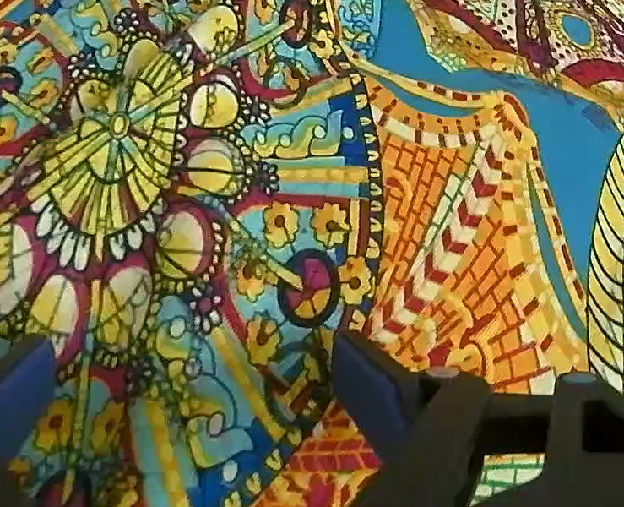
In the comparison between the point at (604, 350) and the point at (583, 153), the closer to the camera is the point at (604, 350).
The depth at the point at (464, 44) is 0.265 m.
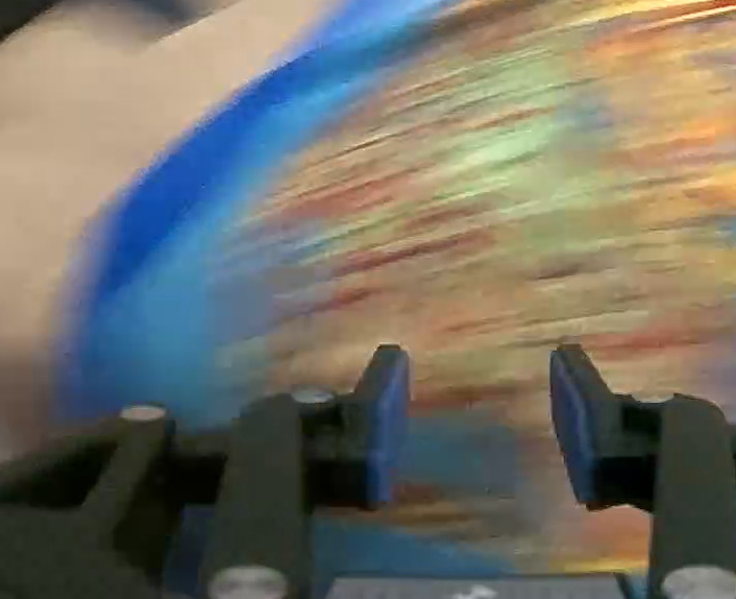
The depth at the point at (733, 552) is 0.064 m.
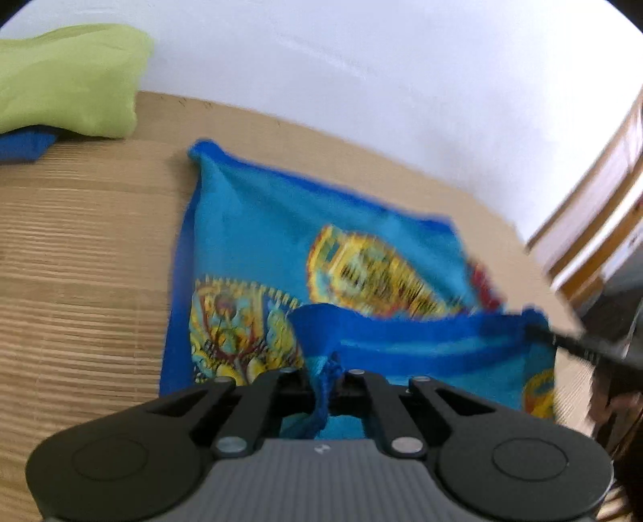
The depth at the point at (455, 112) is 0.601 m.
